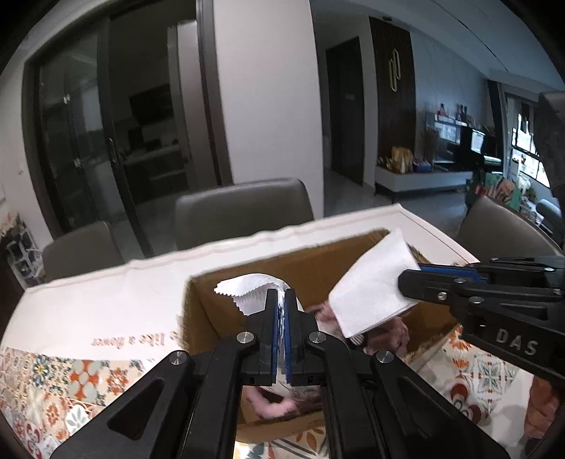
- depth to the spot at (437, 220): 186 centimetres
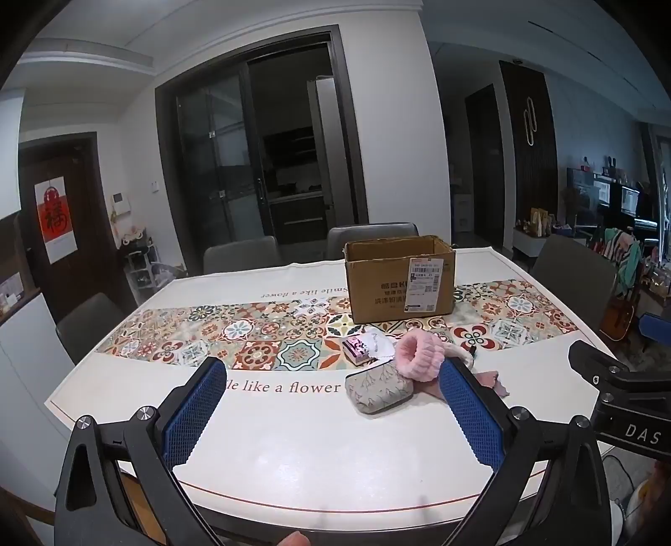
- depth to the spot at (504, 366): 38 centimetres
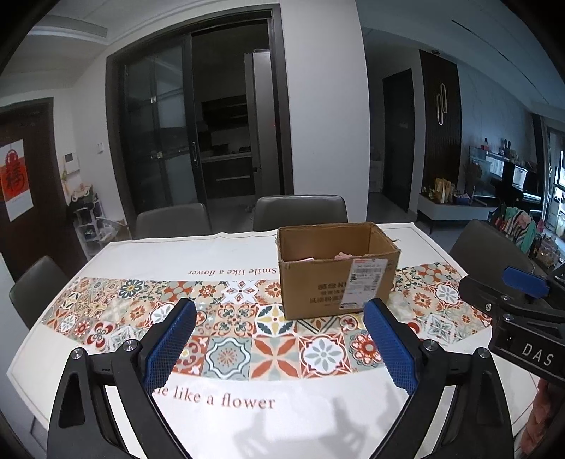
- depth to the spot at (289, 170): 153 centimetres
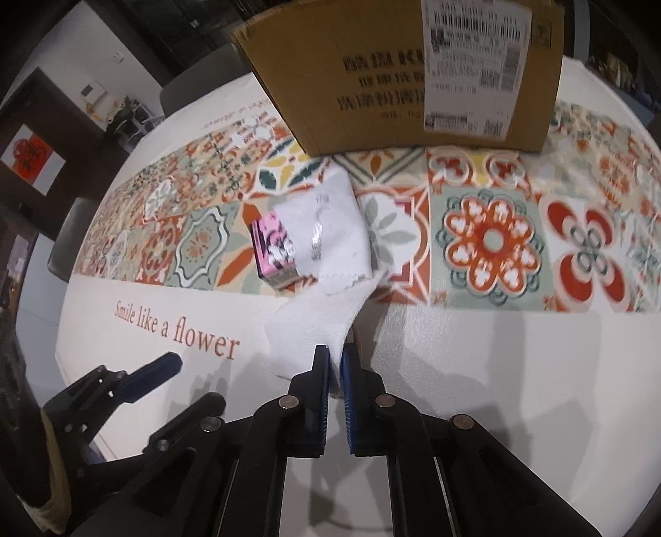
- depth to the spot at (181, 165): 35 centimetres
